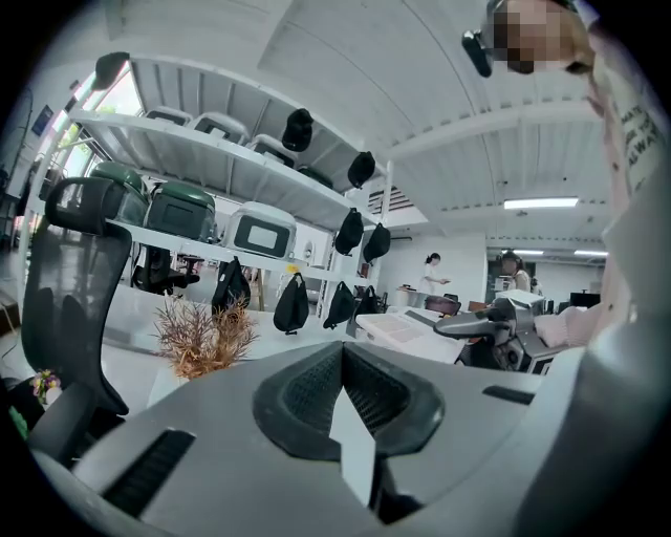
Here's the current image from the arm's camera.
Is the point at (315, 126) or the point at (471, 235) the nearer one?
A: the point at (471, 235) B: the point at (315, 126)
B: the point at (315, 126)

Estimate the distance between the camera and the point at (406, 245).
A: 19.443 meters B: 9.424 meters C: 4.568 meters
C: 4.568 meters

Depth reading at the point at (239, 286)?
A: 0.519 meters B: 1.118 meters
A: 0.519 meters

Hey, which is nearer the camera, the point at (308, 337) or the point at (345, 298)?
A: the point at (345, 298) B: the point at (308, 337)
A: the point at (345, 298)

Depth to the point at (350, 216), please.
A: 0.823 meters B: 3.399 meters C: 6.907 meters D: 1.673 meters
A: 0.823 meters

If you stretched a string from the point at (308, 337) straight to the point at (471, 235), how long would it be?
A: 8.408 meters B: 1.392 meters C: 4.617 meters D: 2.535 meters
C: 4.617 meters

